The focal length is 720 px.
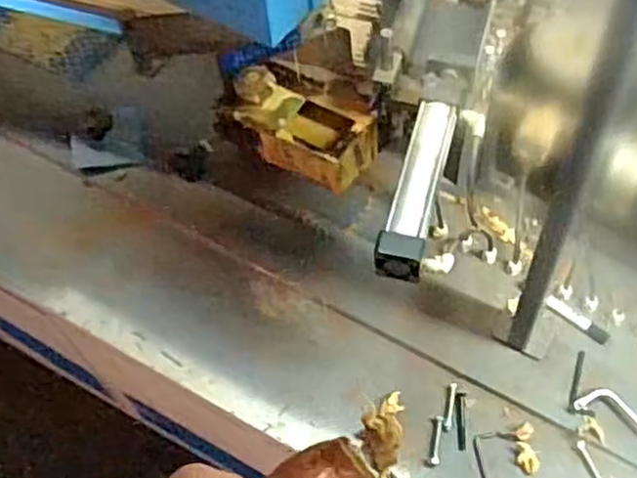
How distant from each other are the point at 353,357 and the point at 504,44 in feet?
1.516

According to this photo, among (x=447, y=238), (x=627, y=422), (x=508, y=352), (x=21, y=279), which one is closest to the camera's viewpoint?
(x=627, y=422)

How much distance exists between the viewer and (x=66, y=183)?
117.8cm

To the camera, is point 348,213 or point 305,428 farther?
point 348,213

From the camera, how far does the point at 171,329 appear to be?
102.3 cm

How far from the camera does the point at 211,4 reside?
0.701 metres

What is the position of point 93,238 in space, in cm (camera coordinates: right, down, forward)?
(-32.9, 0.3, 113.9)

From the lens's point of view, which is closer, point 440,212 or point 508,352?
point 508,352

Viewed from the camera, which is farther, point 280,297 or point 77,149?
point 77,149

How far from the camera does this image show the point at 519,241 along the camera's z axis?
997mm

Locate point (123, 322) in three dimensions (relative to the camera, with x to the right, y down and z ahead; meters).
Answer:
(-0.264, 0.117, 1.035)

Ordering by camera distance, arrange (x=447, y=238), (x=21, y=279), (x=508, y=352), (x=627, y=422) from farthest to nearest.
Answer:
(x=21, y=279)
(x=447, y=238)
(x=508, y=352)
(x=627, y=422)

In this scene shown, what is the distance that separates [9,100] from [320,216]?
544mm

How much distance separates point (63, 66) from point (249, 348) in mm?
586

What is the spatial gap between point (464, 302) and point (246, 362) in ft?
1.019

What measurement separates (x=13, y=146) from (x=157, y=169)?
0.235m

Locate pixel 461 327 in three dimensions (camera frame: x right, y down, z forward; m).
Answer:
(0.200, 0.124, 0.988)

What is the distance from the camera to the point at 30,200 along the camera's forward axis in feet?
3.889

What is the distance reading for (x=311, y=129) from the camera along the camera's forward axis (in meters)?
0.994

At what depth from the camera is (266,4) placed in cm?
65.9

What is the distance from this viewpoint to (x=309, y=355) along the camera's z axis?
1.000 meters

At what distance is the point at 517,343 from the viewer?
3.125ft

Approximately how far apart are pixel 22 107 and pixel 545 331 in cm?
87.9
